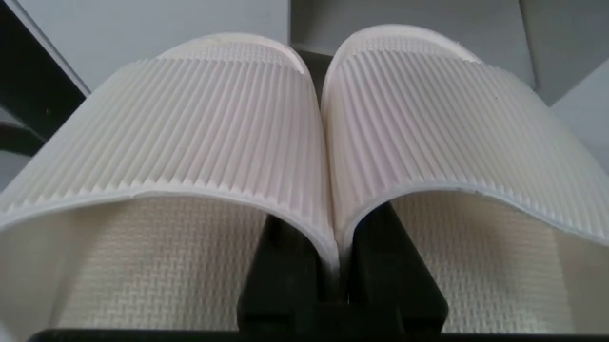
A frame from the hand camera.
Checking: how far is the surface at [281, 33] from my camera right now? Around 0.292 m.
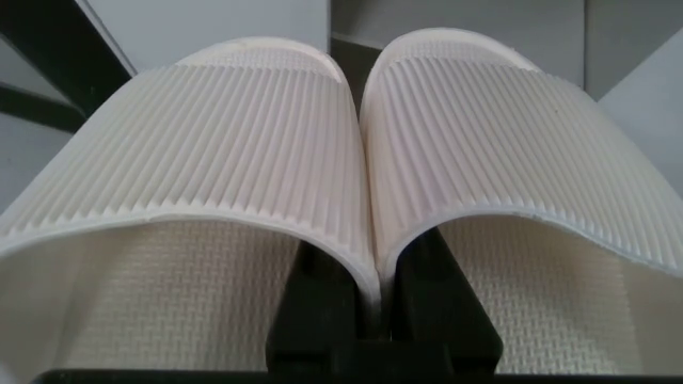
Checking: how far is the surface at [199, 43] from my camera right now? Around 0.394 m.
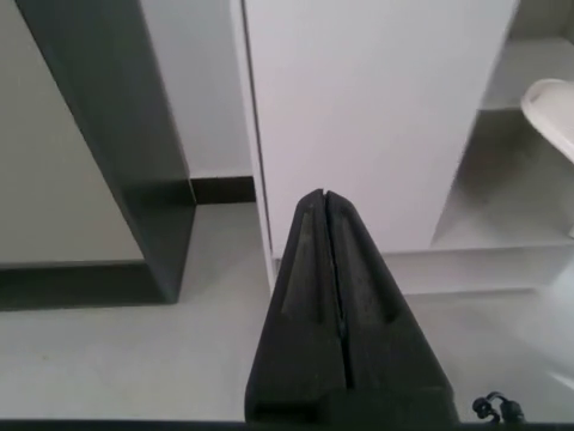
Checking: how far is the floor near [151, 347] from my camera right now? Around 0.724 m.
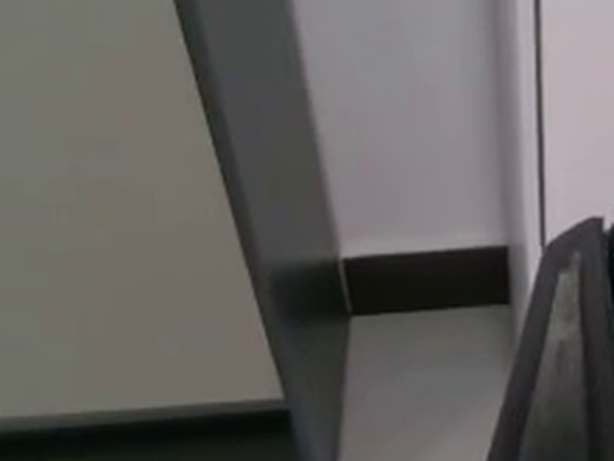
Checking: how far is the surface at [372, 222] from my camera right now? Around 1.009 m.
